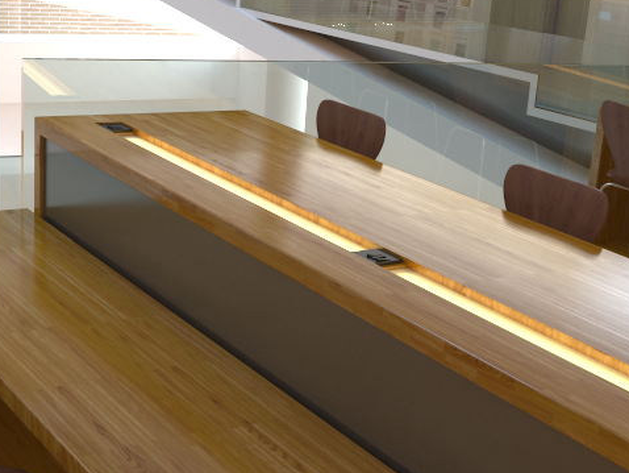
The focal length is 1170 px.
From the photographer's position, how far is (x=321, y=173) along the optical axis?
130 inches

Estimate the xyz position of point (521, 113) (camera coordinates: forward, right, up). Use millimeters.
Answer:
(4815, 862, 509)

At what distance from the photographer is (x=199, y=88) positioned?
411 cm

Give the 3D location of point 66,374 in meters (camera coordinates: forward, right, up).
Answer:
(2.62, -0.55, -0.31)

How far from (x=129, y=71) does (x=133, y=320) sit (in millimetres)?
1271

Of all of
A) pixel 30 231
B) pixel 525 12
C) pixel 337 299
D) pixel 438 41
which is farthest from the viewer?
pixel 438 41

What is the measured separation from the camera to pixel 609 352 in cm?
210

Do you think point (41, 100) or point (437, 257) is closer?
point (437, 257)

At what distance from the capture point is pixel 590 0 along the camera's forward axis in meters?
5.84

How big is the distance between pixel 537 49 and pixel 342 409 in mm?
4113

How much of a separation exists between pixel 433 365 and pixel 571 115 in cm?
302

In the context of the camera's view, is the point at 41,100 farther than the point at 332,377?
Yes

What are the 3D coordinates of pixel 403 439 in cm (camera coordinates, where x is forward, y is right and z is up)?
(227, 17, -40)

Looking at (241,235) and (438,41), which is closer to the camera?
(241,235)

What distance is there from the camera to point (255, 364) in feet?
8.98

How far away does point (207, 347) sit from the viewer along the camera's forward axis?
2833mm

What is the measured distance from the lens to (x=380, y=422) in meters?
2.33

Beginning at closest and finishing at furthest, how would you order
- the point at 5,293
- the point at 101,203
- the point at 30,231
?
the point at 5,293, the point at 101,203, the point at 30,231

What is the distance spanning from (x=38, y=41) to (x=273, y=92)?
453 inches

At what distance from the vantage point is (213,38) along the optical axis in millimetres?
16434

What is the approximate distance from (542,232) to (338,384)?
745 millimetres

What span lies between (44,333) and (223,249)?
1.55 feet

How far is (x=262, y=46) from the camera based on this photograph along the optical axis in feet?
26.5
